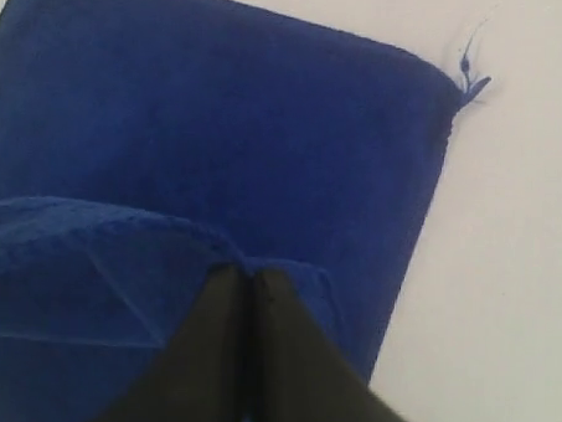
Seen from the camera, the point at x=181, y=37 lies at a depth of 0.354 m.
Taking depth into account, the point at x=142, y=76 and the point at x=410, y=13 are 0.162 m apart.
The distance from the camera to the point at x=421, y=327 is 0.337 m.
